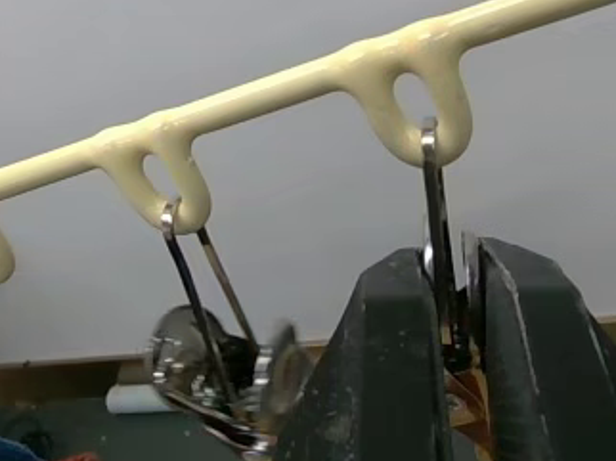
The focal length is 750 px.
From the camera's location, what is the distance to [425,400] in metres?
0.068

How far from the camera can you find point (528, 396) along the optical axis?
70mm

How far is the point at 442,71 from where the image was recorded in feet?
0.375

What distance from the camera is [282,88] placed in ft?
0.405

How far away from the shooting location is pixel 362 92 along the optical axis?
11.8 centimetres

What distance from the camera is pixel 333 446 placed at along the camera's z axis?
0.066 meters

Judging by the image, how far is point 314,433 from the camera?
0.069m

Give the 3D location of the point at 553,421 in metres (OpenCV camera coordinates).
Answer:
(0.022, 0.017, 0.065)

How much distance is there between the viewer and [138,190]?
14.7 centimetres

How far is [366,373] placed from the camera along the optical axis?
0.072m
